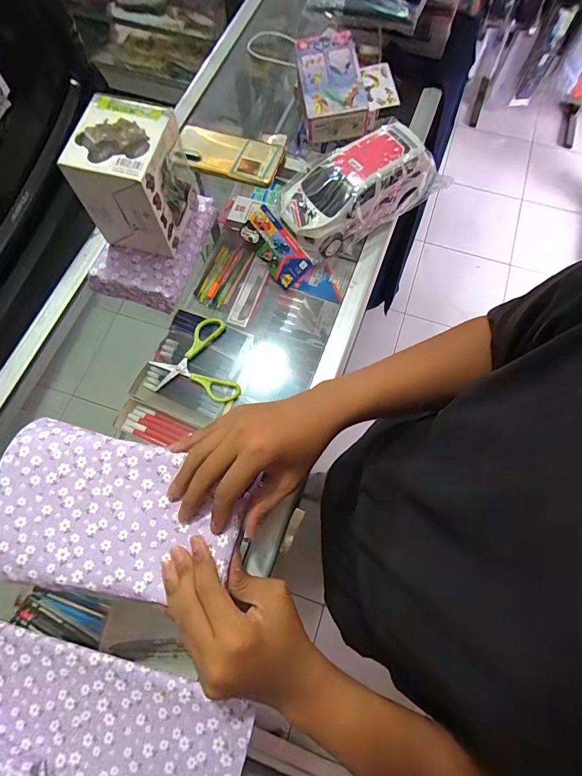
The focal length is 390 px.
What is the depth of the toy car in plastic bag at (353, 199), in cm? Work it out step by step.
Edge pixels: (291, 233), (423, 145)
True span ~ 19.9 cm
Span in the image = sqrt((423 - 291)**2 + (233 - 145)**2) = 159 px
Depth = focal length * true span / span in the image = 390 * 19.9 / 159 = 48.8 cm
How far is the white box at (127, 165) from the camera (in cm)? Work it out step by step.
Edge pixels: (126, 98), (126, 248)
True span ~ 16.1 cm
Span in the image = 248 - 98 = 150 px
Depth = focal length * true span / span in the image = 390 * 16.1 / 150 = 41.9 cm
